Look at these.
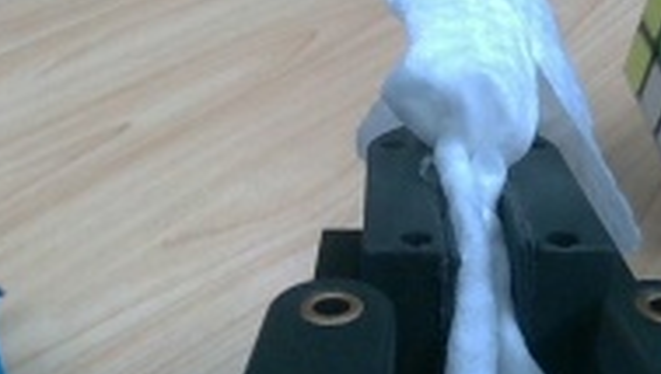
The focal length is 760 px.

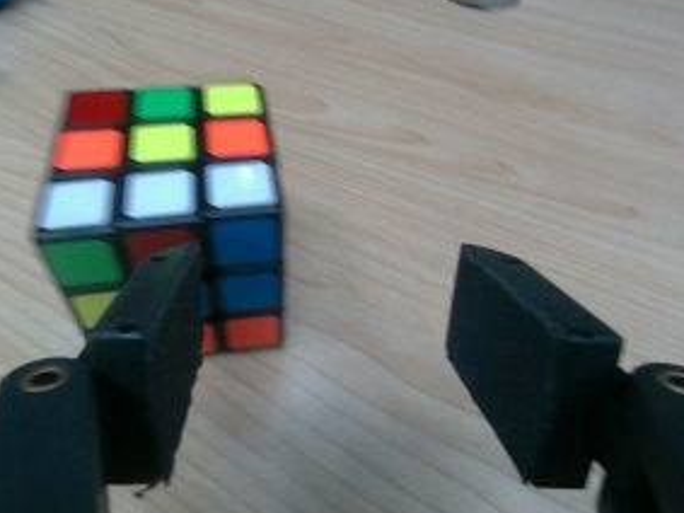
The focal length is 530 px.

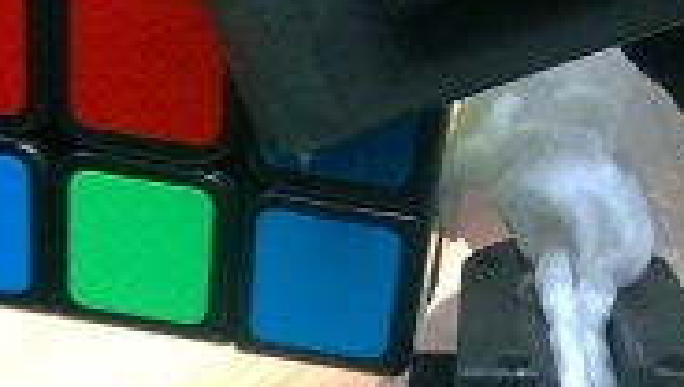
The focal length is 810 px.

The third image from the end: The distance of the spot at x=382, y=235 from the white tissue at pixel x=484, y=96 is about 3cm.
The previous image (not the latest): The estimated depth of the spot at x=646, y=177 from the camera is 23cm.
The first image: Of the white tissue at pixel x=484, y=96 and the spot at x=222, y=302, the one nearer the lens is the white tissue at pixel x=484, y=96.
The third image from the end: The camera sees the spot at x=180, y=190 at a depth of 27cm.
